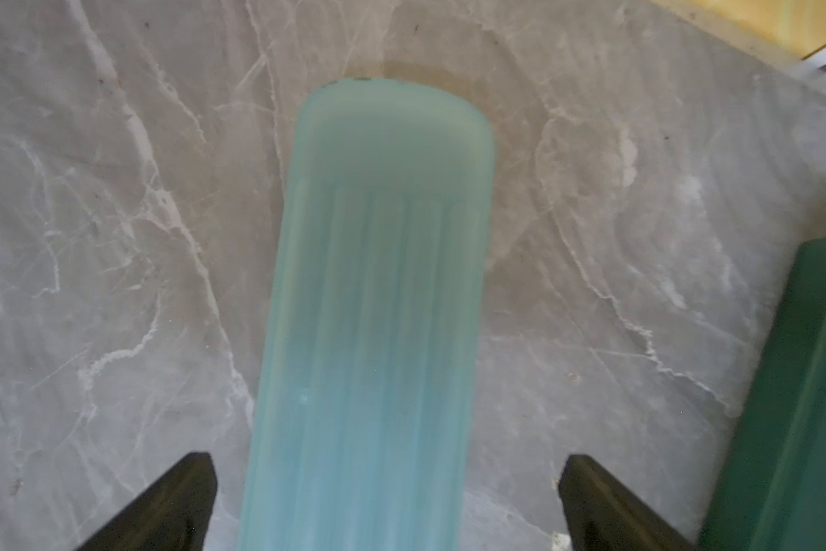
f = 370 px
Is the translucent teal pencil case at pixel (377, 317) less than 3.6 inches from the gripper's fingertips? Write 1 for yes and 0 for no.
1
